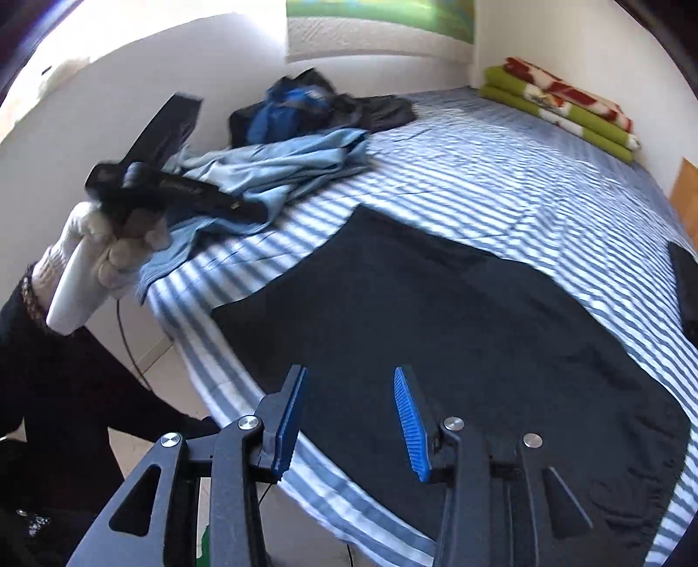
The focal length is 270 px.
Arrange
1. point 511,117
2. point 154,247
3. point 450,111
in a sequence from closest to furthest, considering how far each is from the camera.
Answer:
point 154,247 → point 450,111 → point 511,117

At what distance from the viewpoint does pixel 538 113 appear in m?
0.82

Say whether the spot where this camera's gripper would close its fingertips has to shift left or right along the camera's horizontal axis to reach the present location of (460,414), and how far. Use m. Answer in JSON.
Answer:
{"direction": "right", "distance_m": 0.080}

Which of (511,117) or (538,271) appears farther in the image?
(511,117)

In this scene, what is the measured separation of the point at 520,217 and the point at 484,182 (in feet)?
0.33

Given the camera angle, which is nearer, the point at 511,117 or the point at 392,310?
the point at 392,310

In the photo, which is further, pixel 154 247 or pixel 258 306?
pixel 258 306

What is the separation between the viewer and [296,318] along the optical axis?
0.801 ft

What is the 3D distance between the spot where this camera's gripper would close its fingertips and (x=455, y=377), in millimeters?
105

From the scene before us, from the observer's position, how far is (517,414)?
164 millimetres

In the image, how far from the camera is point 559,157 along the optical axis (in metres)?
0.47

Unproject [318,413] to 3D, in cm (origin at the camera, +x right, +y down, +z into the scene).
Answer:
(-2.3, 8.3, 18.8)

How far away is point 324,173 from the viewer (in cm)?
36.8

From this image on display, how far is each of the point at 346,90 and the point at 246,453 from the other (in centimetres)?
104.3

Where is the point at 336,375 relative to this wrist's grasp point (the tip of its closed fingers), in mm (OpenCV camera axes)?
(-12, 21, 78)

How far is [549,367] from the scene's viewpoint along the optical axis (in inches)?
7.10

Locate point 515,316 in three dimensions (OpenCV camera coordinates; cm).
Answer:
(15.5, 1.3, 21.8)

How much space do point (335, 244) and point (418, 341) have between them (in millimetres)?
148

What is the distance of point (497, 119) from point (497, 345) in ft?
3.13

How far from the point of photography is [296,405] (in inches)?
3.53

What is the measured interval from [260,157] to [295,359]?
36.7cm

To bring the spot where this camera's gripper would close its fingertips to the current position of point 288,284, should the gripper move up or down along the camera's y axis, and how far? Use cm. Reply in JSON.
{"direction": "up", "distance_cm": 5.5}

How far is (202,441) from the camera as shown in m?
0.07

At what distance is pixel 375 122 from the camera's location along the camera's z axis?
531 millimetres

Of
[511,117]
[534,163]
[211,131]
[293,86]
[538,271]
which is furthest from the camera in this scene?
[511,117]

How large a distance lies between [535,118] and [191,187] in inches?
56.38

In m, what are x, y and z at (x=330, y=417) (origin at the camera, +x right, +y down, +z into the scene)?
(-0.014, 0.084, 0.186)
